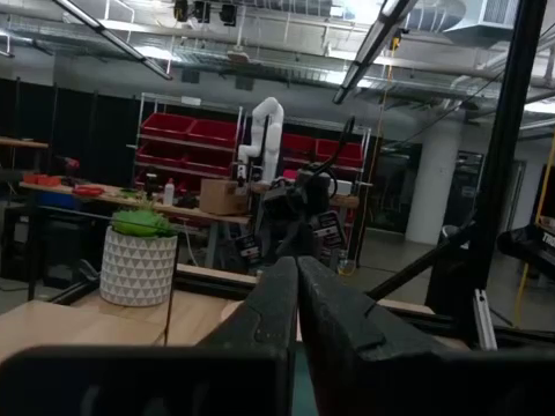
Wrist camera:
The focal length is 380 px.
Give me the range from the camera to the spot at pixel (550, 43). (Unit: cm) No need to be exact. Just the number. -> 324
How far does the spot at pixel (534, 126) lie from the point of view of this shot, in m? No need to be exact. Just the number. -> 4.55
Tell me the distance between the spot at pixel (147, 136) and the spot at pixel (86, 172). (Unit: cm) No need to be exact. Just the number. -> 85
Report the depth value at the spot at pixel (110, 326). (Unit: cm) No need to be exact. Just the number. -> 50
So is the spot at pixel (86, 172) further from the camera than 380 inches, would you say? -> no
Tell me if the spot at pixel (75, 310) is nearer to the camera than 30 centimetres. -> no
